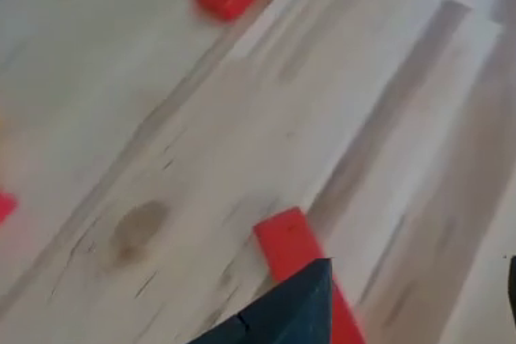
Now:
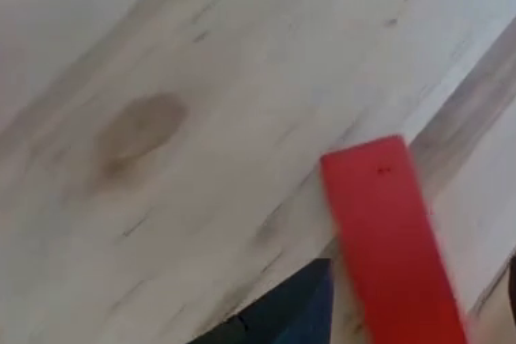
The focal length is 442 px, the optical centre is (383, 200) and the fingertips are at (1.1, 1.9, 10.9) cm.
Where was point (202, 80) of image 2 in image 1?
[176, 189]
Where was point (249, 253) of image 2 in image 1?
[217, 291]
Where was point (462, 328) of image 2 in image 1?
[349, 313]
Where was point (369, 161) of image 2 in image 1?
[282, 223]
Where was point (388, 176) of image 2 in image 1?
[294, 231]
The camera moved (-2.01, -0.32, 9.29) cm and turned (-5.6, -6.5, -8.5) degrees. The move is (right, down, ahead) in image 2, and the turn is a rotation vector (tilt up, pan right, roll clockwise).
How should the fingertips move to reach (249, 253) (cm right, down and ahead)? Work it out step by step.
In image 1: (217, 291)
Lens distortion: small
Corrected for the turn = (217, 291) rotated by (5.6, 6.5, 8.5) degrees = (266, 224)
Parallax in y = 224 − 253 = -29 px
Pixels from centre = 224 − 200 = 24 px
Depth = (focal length × move down − pixels from centre × move ahead) ÷ parallax = (442 × (-0.32) − 24 × 9.29) ÷ (-29) = (-141.44 − 222.96) ÷ (-29) = -364.4 ÷ (-29) = 12.6 cm
Right of the camera = (x − centre x) × depth ÷ focal length = (249 − 383) × 12.6 ÷ 442 = -3.8 cm
Down from the camera = (y − centre y) × depth ÷ focal length = (253 − 200) × 12.6 ÷ 442 = 1.5 cm
Offset = (right, down, depth) − fingertips = (-3.8, 1.5, 12.6) − (1.1, 1.9, 10.9) = (-4.9, -0.4, 1.7) cm
Between the fingers? no
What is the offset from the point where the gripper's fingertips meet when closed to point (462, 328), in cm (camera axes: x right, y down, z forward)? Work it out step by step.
In image 1: (349, 313)
Lens distortion: small
Corrected for the turn = (349, 313) rotated by (5.6, 6.5, 8.5) degrees = (386, 265)
Parallax in x = 386 − 462 = -76 px
Pixels from centre = 386 − 383 = 3 px
Depth = (focal length × move right − pixels from centre × move ahead) ÷ parallax = (442 × (-2.01) − 3 × 9.29) ÷ (-76) = (-888.42 − 27.87) ÷ (-76) = -916.29 ÷ (-76) = 12.1 cm
Right of the camera = (x − centre x) × depth ÷ focal length = (462 − 383) × 12.1 ÷ 442 = 2.2 cm
Down from the camera = (y − centre y) × depth ÷ focal length = (328 − 200) × 12.1 ÷ 442 = 3.5 cm
Offset = (right, down, depth) − fingertips = (2.2, 3.5, 12.1) − (1.1, 1.9, 10.9) = (1.1, 1.6, 1.2) cm
Between the fingers? no
